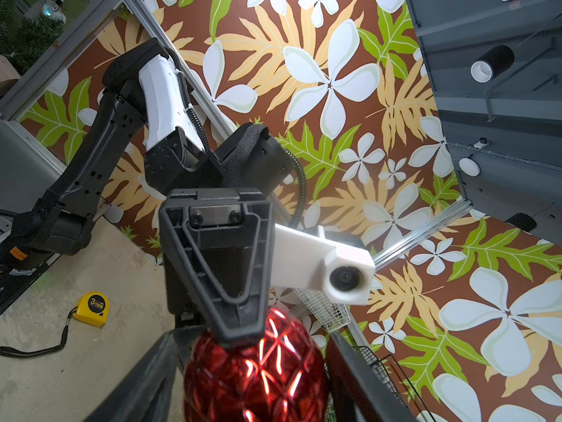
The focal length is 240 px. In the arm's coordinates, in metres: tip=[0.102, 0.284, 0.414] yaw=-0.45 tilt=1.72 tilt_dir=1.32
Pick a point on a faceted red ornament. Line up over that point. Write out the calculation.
Faceted red ornament: at (265, 381)
Spot straight below the gripper: (252, 345)
Error right in the picture ≈ -0.003 m
Error up in the picture ≈ -0.020 m
Picture right, in the arm's axes = (cos(yaw), sin(yaw)) = (cos(-0.45), sin(-0.45)) = (0.900, -0.435)
Picture up, in the arm's axes = (-sin(yaw), cos(yaw)) = (0.435, 0.900)
Move = error right × picture right + error up × picture up = -0.003 × (0.900, -0.435) + (-0.020) × (0.435, 0.900) = (-0.011, -0.017) m
Target = tip + move = (0.102, 0.284) + (-0.011, -0.017) = (0.091, 0.267) m
Length of the move = √((-0.011)² + (-0.017)²) = 0.02025 m
Already lined up (within 0.02 m)? 0.02025 ≥ 0.02, so no
